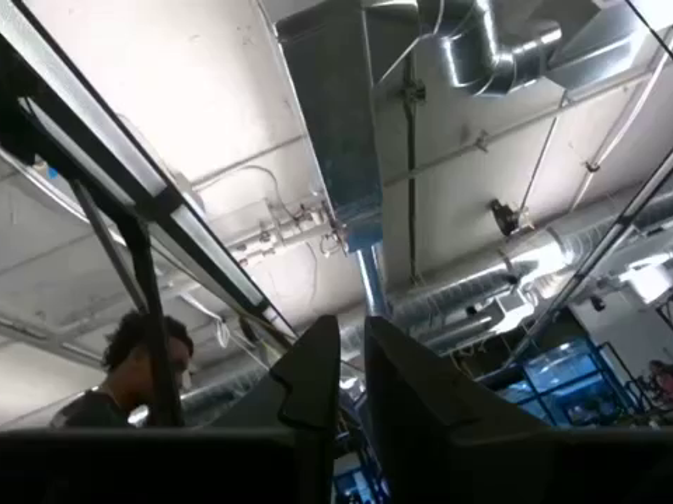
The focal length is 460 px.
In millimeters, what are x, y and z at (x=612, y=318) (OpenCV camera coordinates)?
(2532, 615, 4297)

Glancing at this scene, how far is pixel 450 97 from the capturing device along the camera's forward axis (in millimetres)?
2320

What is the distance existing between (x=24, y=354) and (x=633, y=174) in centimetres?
438.9

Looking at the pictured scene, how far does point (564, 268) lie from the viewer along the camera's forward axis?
3645mm

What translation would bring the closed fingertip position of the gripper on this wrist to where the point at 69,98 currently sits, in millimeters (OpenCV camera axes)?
(-493, -300, 697)

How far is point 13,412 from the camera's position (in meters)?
3.477

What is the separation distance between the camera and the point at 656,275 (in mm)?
4222

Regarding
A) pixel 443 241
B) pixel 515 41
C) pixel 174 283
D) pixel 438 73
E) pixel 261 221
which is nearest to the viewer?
pixel 515 41

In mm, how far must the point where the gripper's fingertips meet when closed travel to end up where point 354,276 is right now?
3347

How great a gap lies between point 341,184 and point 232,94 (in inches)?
25.88

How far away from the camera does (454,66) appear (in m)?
1.897

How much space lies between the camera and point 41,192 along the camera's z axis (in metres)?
2.039

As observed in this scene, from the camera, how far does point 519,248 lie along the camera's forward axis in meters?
3.551

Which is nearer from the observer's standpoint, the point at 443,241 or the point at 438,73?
the point at 438,73

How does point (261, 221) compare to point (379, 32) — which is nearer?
point (379, 32)

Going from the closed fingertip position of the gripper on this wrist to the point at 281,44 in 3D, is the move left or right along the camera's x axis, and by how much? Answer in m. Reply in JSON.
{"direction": "left", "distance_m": 0.192}

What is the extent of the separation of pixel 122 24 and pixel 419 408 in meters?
1.796

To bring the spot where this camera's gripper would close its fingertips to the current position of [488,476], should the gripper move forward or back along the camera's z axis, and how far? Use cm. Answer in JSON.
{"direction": "back", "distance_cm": 5.6}

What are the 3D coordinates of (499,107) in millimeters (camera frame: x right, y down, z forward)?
(866, -770, 2470)

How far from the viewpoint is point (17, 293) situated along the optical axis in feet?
8.167

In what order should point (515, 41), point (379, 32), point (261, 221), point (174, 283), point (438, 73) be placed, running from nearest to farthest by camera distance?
point (379, 32) < point (515, 41) < point (438, 73) < point (261, 221) < point (174, 283)

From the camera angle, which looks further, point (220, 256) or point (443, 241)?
point (443, 241)

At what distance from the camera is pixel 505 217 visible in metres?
3.319

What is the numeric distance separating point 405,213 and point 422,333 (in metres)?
1.417

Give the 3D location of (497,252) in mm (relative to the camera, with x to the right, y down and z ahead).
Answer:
(1246, 7, 3616)

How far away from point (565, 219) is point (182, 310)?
293.5 centimetres

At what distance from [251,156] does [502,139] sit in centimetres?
147.8
